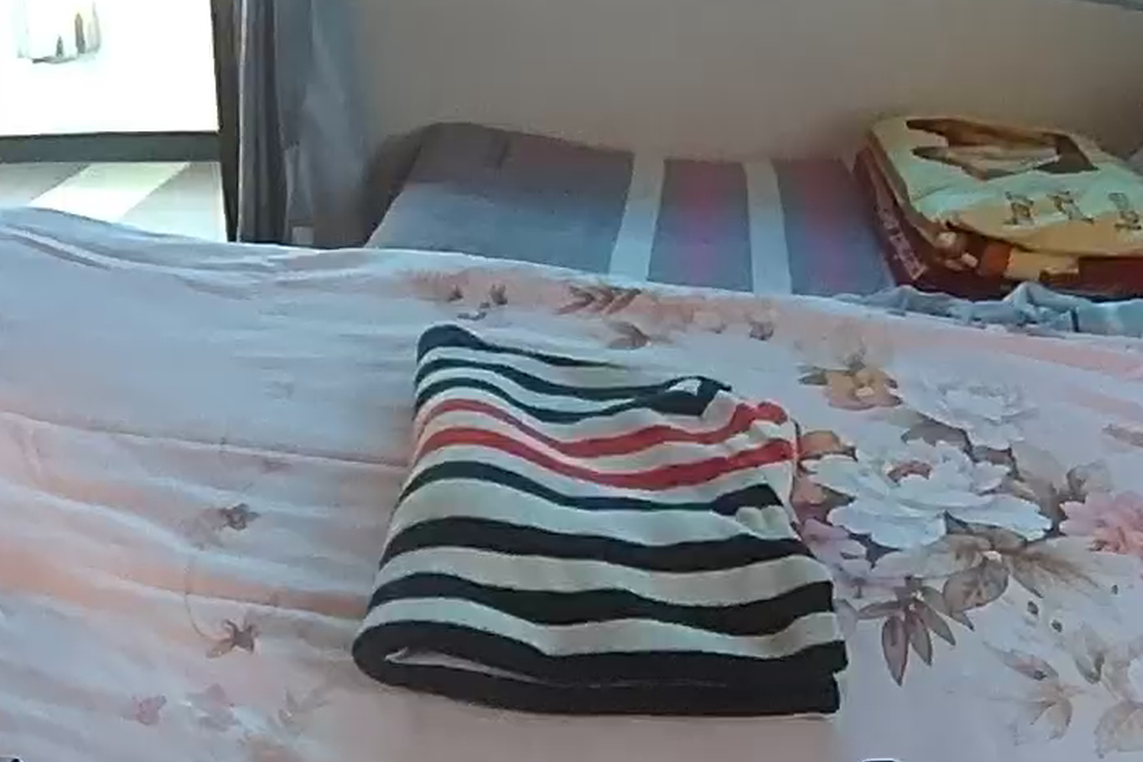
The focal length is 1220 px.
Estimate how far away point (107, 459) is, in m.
0.694
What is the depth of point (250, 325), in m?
0.856
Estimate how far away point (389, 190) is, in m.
2.206
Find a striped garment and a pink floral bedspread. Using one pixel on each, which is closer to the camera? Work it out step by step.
Striped garment: at (590, 539), depth ≈ 56.1 cm
Pink floral bedspread: at (59, 495), depth ≈ 66.1 cm
Compare the depths: 56.1 < 66.1
Answer: striped garment
